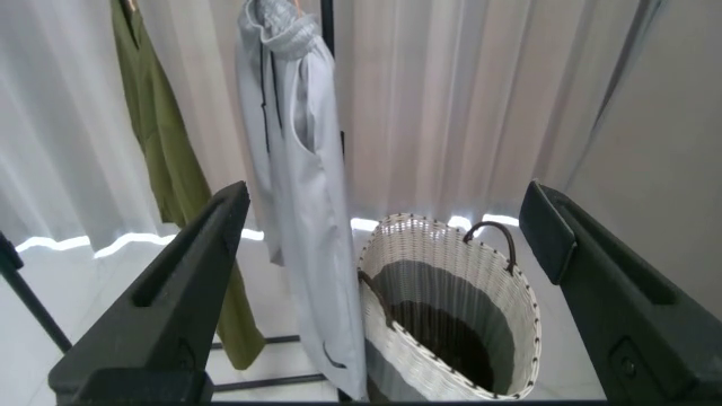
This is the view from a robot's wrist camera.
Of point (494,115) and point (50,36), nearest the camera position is point (50,36).
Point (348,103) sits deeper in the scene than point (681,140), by 1.1 ft.
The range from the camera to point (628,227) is 3.8 ft.
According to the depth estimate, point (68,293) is 4.2 ft from the camera.
